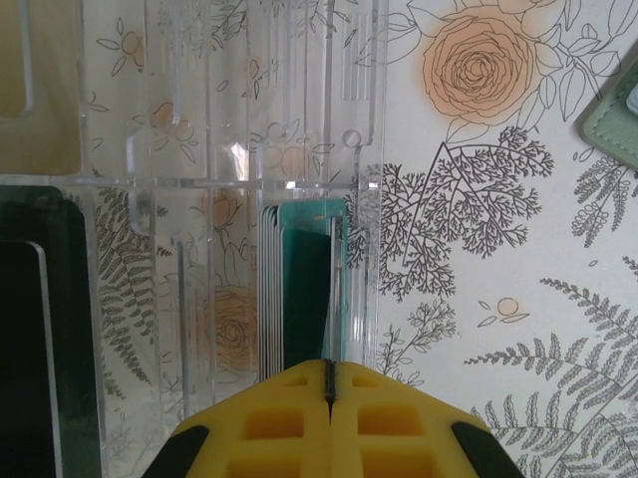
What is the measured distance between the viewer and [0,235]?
0.292 feet

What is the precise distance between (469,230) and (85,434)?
0.14 meters

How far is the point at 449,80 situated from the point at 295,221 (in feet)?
0.28

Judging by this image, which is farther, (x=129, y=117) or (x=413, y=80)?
(x=129, y=117)

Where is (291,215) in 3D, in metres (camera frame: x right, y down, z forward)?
(-0.009, -0.007, 0.110)

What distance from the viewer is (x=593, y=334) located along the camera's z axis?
14.4cm

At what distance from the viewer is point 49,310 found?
9.9 cm

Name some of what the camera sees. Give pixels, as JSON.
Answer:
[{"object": "clear box", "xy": [199, 149]}]

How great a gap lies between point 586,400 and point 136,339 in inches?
7.75

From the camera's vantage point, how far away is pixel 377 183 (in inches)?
6.06

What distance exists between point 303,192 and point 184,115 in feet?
0.21

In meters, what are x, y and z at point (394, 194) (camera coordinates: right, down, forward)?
(0.028, -0.018, 0.154)

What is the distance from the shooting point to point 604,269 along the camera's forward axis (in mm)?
140

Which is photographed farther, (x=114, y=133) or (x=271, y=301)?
(x=114, y=133)

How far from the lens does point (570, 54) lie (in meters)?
0.13

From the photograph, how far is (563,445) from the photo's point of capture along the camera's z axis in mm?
151

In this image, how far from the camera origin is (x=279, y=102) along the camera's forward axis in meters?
0.16

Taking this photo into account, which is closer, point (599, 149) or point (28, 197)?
point (28, 197)
